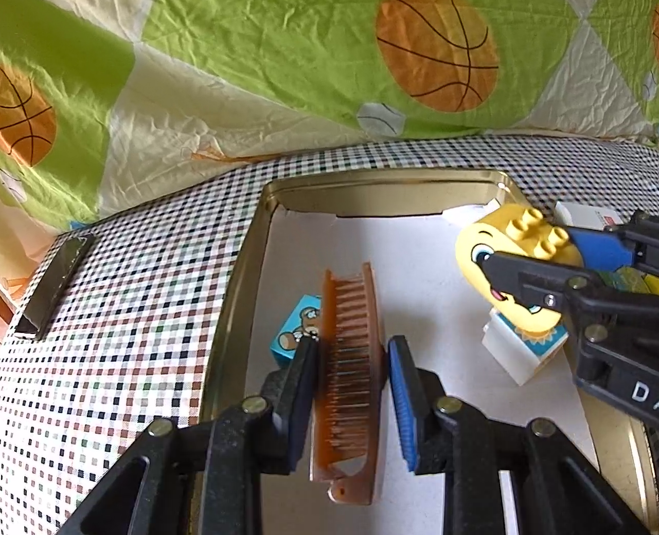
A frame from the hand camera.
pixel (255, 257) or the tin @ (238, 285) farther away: pixel (255, 257)
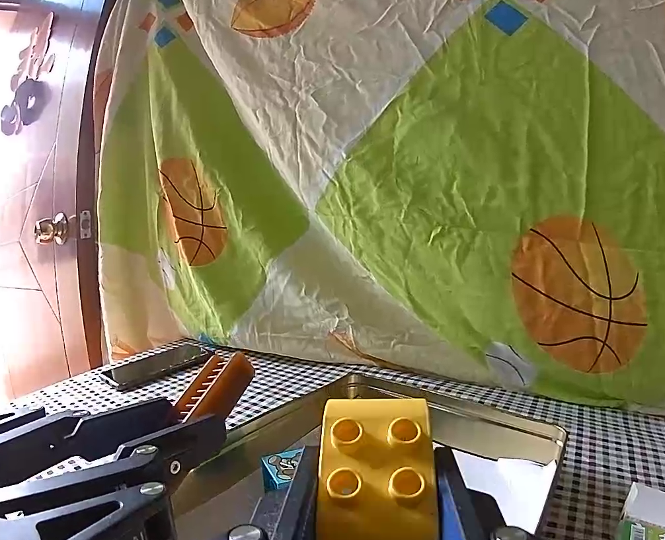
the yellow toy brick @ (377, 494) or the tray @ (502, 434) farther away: tray
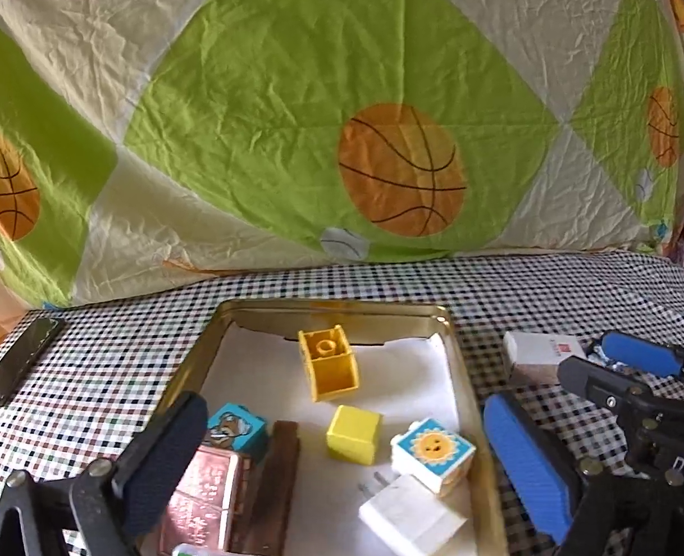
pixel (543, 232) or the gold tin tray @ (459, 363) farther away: pixel (543, 232)
